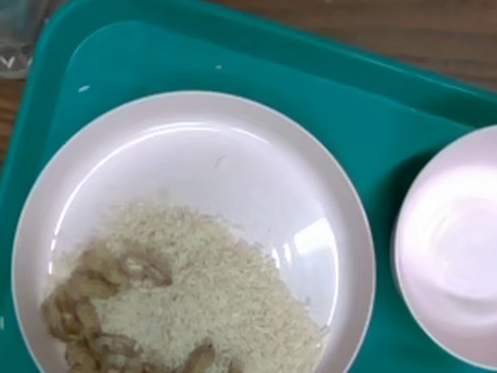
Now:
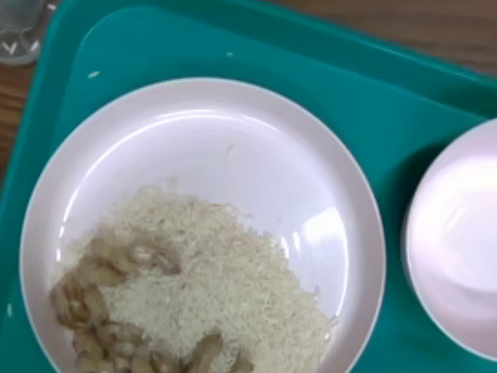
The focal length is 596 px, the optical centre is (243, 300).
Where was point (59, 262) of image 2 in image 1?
[51, 275]
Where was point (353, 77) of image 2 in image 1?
[342, 90]
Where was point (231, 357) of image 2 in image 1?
[223, 367]
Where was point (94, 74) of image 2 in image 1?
[84, 88]
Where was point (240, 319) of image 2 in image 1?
[231, 329]
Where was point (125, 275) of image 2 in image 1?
[116, 287]
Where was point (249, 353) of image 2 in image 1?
[241, 363]
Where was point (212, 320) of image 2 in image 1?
[204, 331]
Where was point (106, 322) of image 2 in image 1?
[99, 334]
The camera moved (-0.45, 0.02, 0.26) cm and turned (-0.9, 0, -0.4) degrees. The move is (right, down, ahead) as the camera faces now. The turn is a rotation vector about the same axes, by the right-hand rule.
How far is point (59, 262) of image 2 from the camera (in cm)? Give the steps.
Same point in image 1: (51, 275)
Lens distortion: small
Corrected for the turn = (51, 275) rotated by (0.9, 0, 0.4) degrees = (51, 264)
Shift in x = 51 - 59 = -8 px, too small to triangulate
Depth ~ 30.8 cm
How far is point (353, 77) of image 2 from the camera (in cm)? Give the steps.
Same point in image 1: (342, 90)
Lens distortion: small
Corrected for the turn = (342, 90) rotated by (0.9, 0, 0.4) degrees = (344, 80)
Shift in x = 344 - 353 = -9 px, too small to triangulate
Depth ~ 31.8 cm
